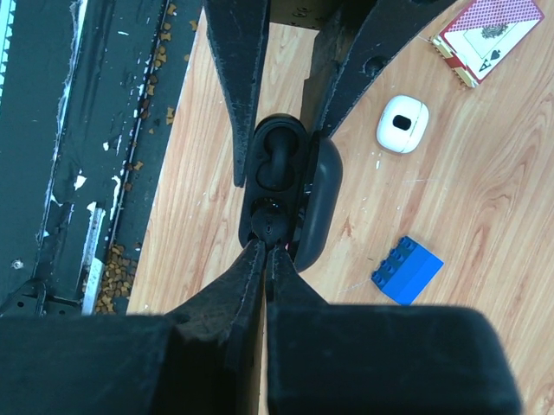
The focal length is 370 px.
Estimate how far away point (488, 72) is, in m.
0.363
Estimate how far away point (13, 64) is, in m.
0.328
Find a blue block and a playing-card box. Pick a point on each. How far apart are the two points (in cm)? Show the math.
Blue block: pixel (411, 265), depth ≈ 38.8 cm
Playing-card box: pixel (491, 26), depth ≈ 35.4 cm
Difference in the image plane ≈ 24.5 cm
Depth difference = 38.8 - 35.4 = 3.4 cm
Straight-line distance = √(difference in the image plane² + depth difference²) = √(24.5² + 3.4²) = 24.7 cm
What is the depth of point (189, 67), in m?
0.349
